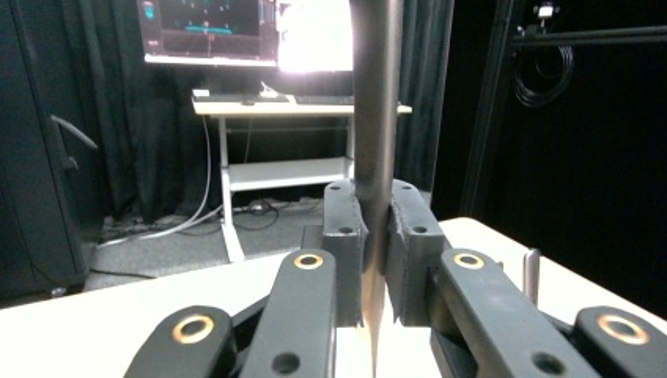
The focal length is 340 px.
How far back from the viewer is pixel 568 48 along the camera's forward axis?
3.956ft

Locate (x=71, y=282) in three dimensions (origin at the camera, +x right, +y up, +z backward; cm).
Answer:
(-100.8, -36.2, -130.3)

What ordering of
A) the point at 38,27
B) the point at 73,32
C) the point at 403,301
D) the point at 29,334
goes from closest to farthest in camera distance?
the point at 403,301
the point at 29,334
the point at 38,27
the point at 73,32

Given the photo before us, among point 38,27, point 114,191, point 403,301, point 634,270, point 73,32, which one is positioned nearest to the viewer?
point 403,301

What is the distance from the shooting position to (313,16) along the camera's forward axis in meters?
1.72

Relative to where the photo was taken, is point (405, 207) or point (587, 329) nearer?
point (587, 329)

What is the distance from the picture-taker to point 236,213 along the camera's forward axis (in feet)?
6.91

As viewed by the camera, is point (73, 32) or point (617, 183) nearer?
point (617, 183)

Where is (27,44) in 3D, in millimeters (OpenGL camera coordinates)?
(-939, 443, -1043)

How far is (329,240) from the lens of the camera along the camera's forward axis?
7.8 centimetres

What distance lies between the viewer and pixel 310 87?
1.95 meters

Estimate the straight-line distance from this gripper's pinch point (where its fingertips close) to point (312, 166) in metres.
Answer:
1.87

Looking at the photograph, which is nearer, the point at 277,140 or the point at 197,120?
the point at 197,120

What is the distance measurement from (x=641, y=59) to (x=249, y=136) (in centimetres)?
169.6

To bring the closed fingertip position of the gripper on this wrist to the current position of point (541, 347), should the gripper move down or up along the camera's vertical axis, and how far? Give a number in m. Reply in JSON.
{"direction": "down", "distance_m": 0.016}

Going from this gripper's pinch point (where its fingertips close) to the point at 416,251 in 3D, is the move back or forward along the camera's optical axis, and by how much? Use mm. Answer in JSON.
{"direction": "back", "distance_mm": 35}

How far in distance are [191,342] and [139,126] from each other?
2.02 m

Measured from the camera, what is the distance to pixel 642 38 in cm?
94.7

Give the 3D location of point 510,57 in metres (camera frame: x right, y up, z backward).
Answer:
(0.715, 0.528, -1.361)

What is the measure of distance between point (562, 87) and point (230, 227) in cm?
163.3

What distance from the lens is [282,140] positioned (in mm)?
2050

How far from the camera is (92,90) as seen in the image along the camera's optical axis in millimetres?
1669

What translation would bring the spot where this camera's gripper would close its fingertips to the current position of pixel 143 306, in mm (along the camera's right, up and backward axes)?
(-250, -143, -317)

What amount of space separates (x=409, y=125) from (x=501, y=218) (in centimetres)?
109.8

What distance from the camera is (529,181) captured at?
1.37m

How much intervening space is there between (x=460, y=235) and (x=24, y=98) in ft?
4.42

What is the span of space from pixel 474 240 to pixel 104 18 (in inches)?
75.45
